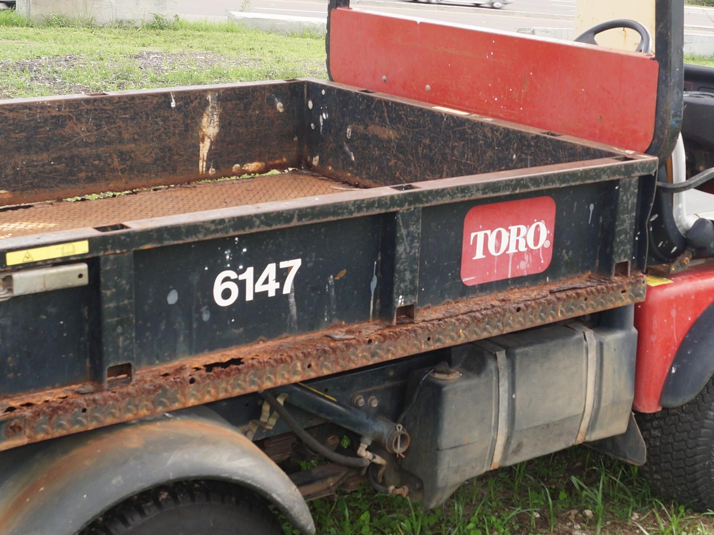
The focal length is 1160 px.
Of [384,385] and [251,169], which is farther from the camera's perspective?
[251,169]

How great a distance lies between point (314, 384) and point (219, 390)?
0.54 meters

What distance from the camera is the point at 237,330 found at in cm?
278

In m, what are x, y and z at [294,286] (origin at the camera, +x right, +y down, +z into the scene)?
(-0.15, 0.05, 2.85)

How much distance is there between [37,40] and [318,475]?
11656 mm

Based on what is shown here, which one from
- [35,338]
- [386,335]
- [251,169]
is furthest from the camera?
[251,169]

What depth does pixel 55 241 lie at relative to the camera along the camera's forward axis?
7.90 feet

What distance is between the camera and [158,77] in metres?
11.3

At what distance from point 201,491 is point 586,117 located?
71.0 inches

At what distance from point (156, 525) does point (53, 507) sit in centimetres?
25

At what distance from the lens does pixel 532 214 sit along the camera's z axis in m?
3.25

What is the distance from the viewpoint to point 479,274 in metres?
3.21

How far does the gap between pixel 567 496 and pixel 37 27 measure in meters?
13.1

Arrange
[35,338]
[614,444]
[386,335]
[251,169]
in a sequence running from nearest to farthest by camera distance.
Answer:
1. [35,338]
2. [386,335]
3. [614,444]
4. [251,169]

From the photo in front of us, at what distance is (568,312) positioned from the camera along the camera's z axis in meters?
3.34

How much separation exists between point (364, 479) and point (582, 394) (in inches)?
28.0

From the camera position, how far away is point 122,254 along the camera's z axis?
2502mm

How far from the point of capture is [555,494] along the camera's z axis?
4163 millimetres

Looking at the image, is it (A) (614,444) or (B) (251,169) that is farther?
(B) (251,169)

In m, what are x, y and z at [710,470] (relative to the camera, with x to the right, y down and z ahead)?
(1.20, 0.69, 3.88)

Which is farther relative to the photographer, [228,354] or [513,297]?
[513,297]

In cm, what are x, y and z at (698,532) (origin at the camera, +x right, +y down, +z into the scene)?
(117, 91, 390)

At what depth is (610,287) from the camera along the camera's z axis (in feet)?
11.3
